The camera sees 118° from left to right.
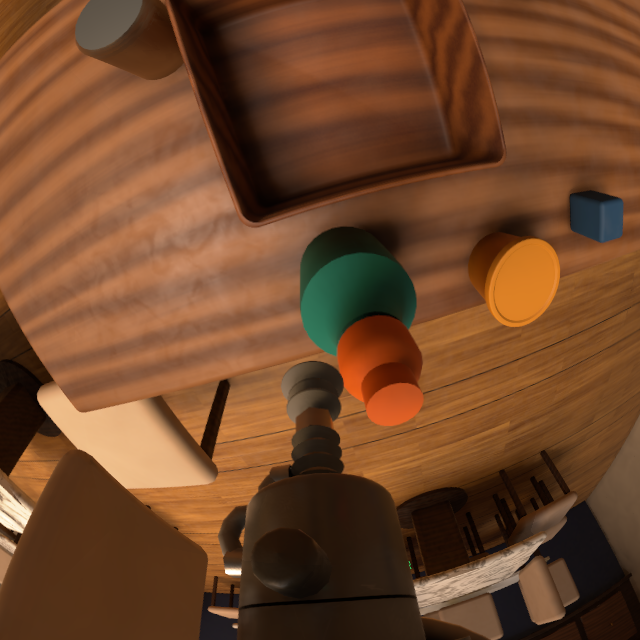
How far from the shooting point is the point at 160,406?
30.31 inches

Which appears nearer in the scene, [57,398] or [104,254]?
[104,254]

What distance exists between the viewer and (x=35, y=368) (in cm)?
129.0

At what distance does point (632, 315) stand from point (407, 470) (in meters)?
1.908

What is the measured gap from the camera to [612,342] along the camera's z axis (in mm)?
1448

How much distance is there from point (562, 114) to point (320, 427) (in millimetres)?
412

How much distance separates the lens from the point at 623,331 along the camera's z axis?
1.415 metres

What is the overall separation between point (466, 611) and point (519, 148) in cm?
332.4

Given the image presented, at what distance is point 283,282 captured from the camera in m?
0.313

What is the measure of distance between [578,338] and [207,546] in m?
3.508

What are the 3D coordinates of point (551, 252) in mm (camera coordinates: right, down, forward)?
(226, -66, 241)

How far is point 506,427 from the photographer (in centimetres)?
168.9

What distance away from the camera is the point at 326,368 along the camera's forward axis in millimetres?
116

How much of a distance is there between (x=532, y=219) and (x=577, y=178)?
0.096 meters

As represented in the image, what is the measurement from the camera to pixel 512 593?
94.03 inches

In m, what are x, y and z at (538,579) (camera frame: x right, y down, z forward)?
(1.395, 1.656, 1.134)

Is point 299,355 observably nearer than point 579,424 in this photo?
Yes

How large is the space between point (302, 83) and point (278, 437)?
158.9 centimetres

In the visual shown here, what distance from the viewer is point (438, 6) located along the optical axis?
14.3 centimetres

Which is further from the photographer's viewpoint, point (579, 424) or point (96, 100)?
point (579, 424)

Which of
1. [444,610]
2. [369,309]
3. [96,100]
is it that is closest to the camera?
[369,309]

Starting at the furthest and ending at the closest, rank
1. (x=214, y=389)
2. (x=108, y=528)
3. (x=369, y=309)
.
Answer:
1. (x=214, y=389)
2. (x=108, y=528)
3. (x=369, y=309)

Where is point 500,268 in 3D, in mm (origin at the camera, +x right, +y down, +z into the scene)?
(163, -47, 247)
